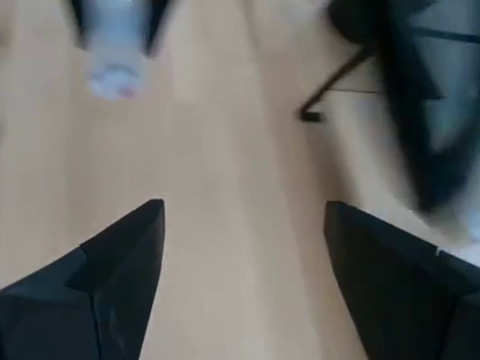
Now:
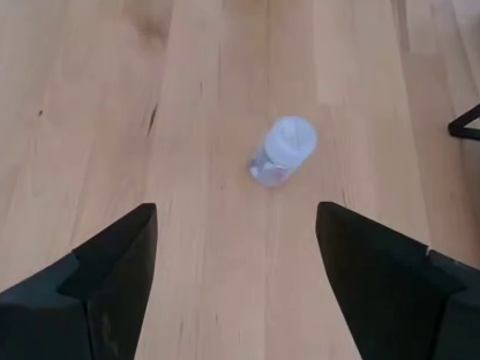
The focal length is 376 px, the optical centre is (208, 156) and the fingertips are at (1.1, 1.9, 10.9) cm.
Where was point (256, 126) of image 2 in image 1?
[117, 128]
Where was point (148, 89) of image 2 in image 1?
out of view
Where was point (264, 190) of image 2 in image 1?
[132, 186]
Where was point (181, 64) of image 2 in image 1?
[29, 72]
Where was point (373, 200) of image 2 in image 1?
[237, 186]
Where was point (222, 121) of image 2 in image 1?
[81, 128]
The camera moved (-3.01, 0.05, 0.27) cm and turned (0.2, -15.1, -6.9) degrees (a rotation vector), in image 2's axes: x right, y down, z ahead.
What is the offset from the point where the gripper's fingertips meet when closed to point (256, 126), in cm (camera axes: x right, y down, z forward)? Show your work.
Match in image 1: (117, 128)
Lens distortion: small
Corrected for the turn = (117, 128) rotated by (-0.2, 15.1, 6.9) degrees = (221, 125)
Disparity in x = 221 − 256 = -35 px
Pixels from centre = 221 − 208 = 13 px
Depth = (focal length × move right − pixels from centre × move ahead) ÷ disparity = (376 × (-3.01) − 13 × 0.27) ÷ (-35) = (-1131.76 − 3.51) ÷ (-35) = -1135.27 ÷ (-35) = 32.4 cm
Right of the camera = (x − centre x) × depth ÷ focal length = (256 − 208) × 32.4 ÷ 376 = 4.1 cm
Down from the camera = (y − centre y) × depth ÷ focal length = (126 − 156) × 32.4 ÷ 376 = -2.6 cm
Offset = (right, down, depth) − fingertips = (4.1, -2.6, 32.4) − (1.1, 1.9, 10.9) = (3.0, -4.5, 21.5) cm
Would closing now pinch that exact spot? no
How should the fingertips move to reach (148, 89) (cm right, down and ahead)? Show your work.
Match in image 1: out of view, so can't triangulate
Estimated depth ≈ 32.3 cm
Right of the camera = (x − centre x) × depth ÷ focal length = (148 − 208) × 32.3 ÷ 376 = -5.2 cm
Down from the camera = (y − centre y) × depth ÷ focal length = (89 − 156) × 32.3 ÷ 376 = -5.8 cm
Offset = (right, down, depth) − fingertips = (-5.2, -5.8, 32.3) − (1.1, 1.9, 10.9) = (-6.3, -7.7, 21.4) cm
Would closing now pinch that exact spot? no
